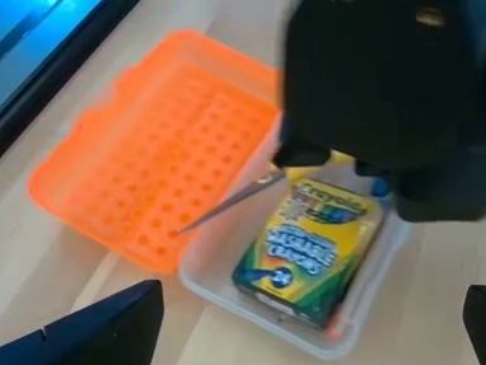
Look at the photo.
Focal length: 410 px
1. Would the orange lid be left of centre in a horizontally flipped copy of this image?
no
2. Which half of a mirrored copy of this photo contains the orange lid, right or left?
right
